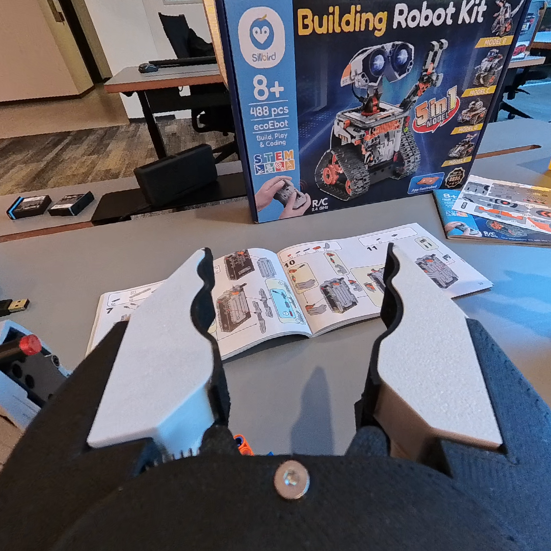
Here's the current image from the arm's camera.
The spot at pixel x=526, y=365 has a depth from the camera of 20.5 centimeters.
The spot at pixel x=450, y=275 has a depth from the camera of 28.3 centimeters.
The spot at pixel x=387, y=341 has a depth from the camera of 7.9 centimeters.
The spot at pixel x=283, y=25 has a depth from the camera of 26.8 centimeters.
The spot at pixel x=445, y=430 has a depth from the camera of 5.8 centimeters.
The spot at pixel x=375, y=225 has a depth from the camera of 37.0 centimeters.
